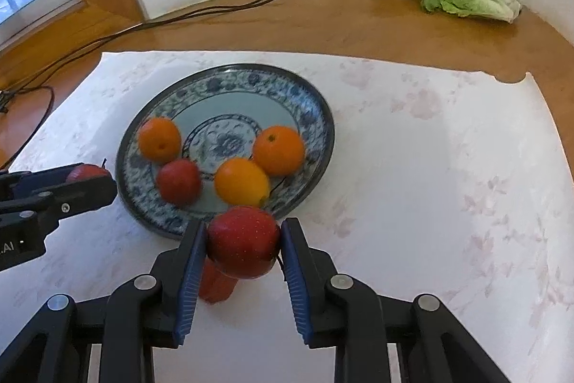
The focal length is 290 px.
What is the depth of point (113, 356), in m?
0.049
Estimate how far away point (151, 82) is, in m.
0.331
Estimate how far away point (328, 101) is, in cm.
25.1
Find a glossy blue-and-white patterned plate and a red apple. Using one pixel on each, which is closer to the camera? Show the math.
Glossy blue-and-white patterned plate: pixel (219, 109), depth: about 26.2 cm
Red apple: pixel (243, 236), depth: about 10.6 cm
Depths: 10.6 < 26.2
Closer: red apple
